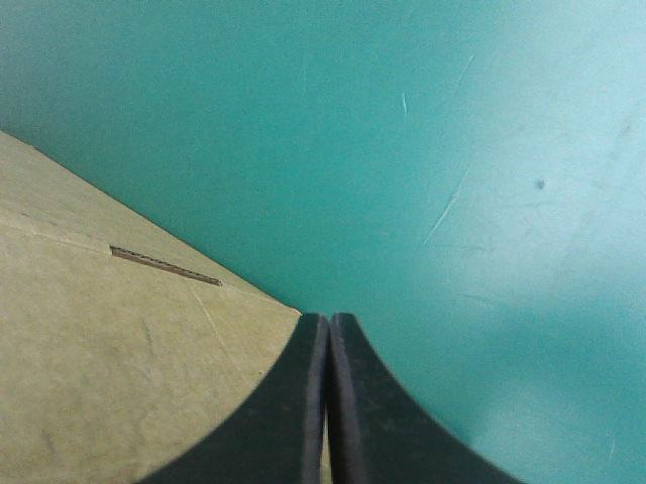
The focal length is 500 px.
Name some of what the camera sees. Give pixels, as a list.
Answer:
- board (102,383)

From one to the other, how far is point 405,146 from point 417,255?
0.053m

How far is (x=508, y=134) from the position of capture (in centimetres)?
21.7

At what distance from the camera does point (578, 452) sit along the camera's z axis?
0.624 ft

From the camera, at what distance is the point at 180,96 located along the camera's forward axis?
316 millimetres

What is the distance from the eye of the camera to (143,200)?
0.320 meters

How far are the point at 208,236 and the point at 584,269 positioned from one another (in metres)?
0.195

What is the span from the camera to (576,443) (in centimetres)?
19.1

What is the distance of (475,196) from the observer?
220 millimetres

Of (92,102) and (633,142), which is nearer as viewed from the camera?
(633,142)

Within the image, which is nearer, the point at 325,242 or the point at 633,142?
the point at 633,142

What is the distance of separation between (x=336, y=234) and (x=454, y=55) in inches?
3.99

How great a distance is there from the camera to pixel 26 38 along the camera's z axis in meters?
0.396

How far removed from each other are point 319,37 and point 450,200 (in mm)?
117

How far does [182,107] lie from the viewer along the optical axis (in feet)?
1.030

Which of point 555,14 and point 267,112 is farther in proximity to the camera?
point 267,112

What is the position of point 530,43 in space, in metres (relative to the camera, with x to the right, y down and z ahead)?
(0.090, -0.075, 0.216)

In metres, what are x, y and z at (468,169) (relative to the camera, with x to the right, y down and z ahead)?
(0.066, -0.022, 0.223)
